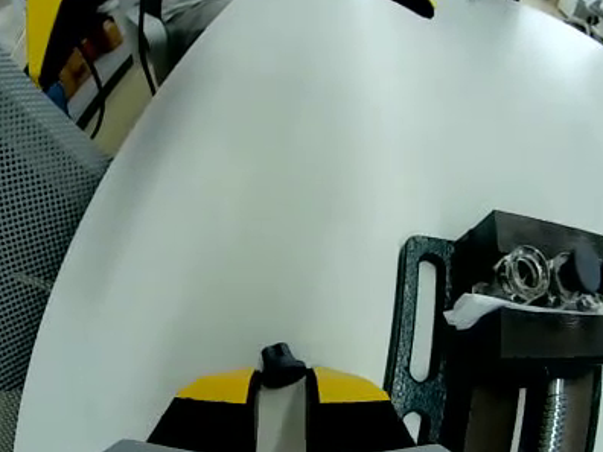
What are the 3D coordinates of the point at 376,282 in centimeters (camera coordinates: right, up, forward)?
(3.6, -2.7, 14.9)

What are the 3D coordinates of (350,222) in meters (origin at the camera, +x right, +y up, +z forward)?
(0.025, 0.001, 0.164)

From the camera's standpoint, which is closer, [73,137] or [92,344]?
[92,344]

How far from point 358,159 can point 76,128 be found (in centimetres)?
18.5

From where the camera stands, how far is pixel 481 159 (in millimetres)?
186

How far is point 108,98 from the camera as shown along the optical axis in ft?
4.420

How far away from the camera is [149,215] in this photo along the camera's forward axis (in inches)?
6.54

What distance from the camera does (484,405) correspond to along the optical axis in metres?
0.095

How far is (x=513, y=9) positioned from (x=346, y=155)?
47.1 centimetres

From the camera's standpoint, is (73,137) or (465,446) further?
(73,137)

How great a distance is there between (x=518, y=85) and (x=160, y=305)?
13.18 inches

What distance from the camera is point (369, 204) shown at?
169 mm

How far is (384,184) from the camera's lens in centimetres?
17.5

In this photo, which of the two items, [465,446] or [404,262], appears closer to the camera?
[465,446]

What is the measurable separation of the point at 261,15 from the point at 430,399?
0.347 meters

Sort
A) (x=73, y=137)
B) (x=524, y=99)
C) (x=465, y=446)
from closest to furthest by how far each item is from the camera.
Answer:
(x=465, y=446) < (x=73, y=137) < (x=524, y=99)

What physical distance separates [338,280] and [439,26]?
0.305m

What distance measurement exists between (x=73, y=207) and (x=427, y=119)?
0.252m

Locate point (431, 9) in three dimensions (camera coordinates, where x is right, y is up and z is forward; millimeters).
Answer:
(62, 97, 115)

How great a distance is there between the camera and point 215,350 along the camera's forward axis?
13.3cm

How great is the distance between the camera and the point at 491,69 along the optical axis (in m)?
0.242

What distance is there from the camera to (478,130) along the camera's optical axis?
0.199m

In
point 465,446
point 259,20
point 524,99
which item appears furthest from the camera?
point 259,20
